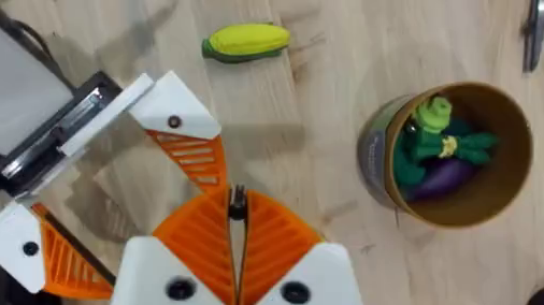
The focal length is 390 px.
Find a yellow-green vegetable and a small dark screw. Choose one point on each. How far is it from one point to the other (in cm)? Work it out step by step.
Yellow-green vegetable: pixel (244, 42), depth ≈ 39.9 cm
Small dark screw: pixel (31, 247), depth ≈ 26.2 cm
Offset in the image plane ≈ 23.9 cm
Depth offset = 39.9 - 26.2 = 13.7 cm
Total distance = sqrt(offset in the image plane^2 + depth offset^2) = sqrt(23.9^2 + 13.7^2) = 27.5 cm
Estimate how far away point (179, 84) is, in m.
0.256
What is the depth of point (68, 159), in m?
0.268
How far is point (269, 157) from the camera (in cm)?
44.6
